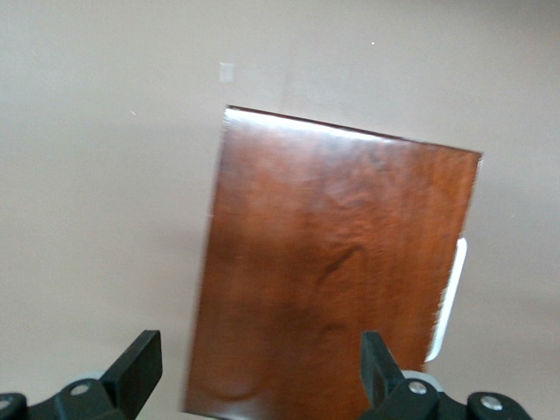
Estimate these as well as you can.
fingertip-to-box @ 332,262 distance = 20 centimetres
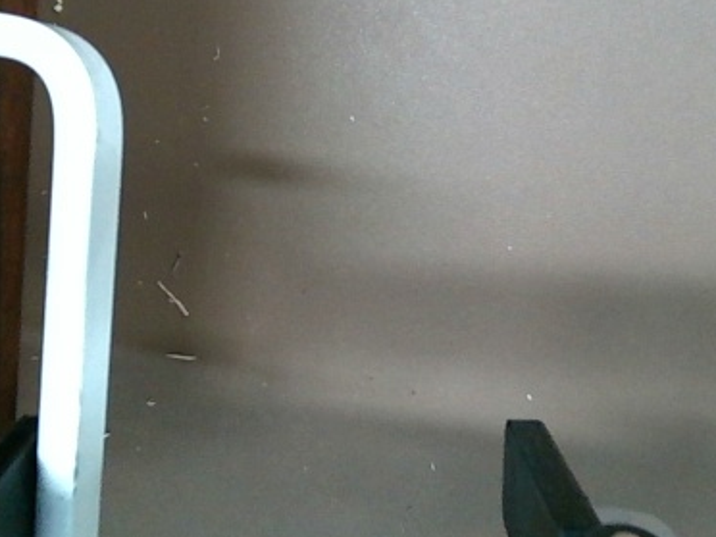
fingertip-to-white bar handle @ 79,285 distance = 6 centimetres
